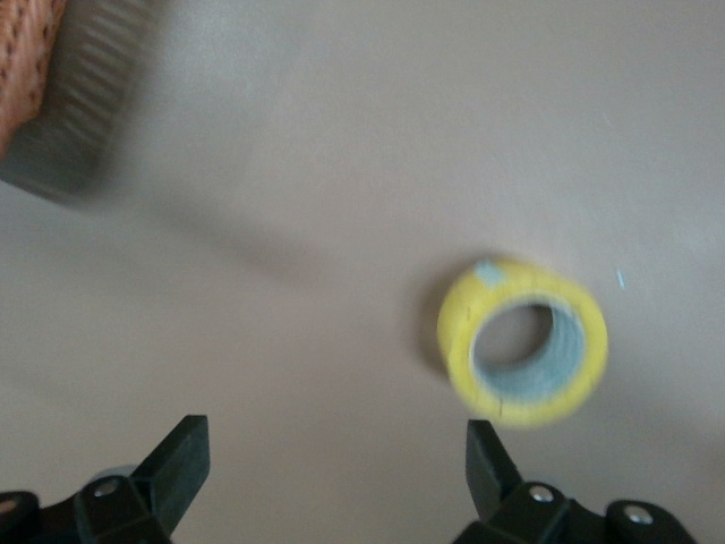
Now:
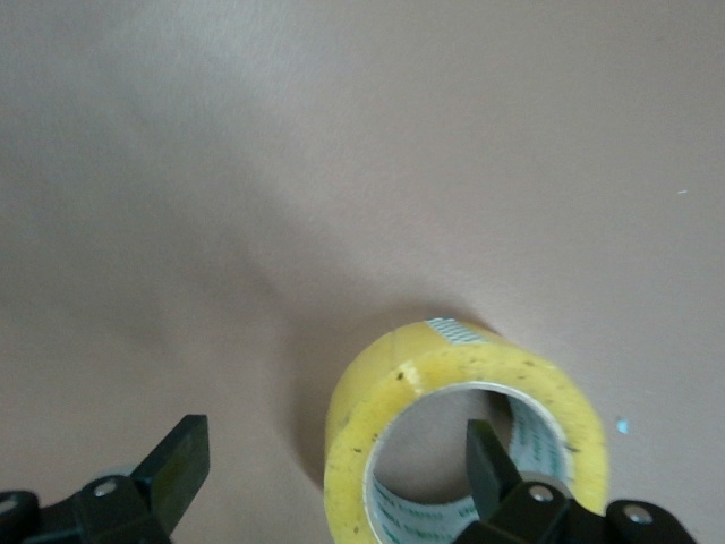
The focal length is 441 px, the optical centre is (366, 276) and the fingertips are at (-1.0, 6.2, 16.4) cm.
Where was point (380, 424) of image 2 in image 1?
[468, 338]
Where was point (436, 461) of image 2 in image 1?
[512, 340]
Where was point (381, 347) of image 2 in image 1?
[454, 298]
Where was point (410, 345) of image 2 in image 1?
[469, 291]
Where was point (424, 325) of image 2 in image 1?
[473, 278]
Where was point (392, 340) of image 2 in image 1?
[459, 293]
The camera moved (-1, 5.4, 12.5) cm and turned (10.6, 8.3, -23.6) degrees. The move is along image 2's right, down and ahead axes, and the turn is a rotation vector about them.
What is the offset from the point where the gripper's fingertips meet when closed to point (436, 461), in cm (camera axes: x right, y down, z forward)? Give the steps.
Match in image 1: (512, 340)
Lens distortion: small
Corrected for the turn = (512, 340) rotated by (-10.6, -8.3, 23.6) degrees = (397, 463)
Shift in x = 397 - 436 = -39 px
Pixels from centre = 397 - 366 = 31 px
Depth = (focal length × move right - pixels from centre × move ahead) / shift = (441 × (-1) - 31 × 12.5) / (-39) = (-441 - 387.5) / (-39) = -828.5 / (-39) = 21.2 cm
Right of the camera = (x - centre x) × depth / focal length = (436 - 366) × 21.2 / 441 = 3.4 cm
Down from the camera = (y - centre y) × depth / focal length = (461 - 276) × 21.2 / 441 = 8.9 cm
From the fingertips = (right, down, depth) - fingertips = (3.4, 8.9, 21.2) - (-1.0, 6.2, 16.4) = (4.4, 2.7, 4.8) cm
If I closed now, would that point be between the fingertips? no
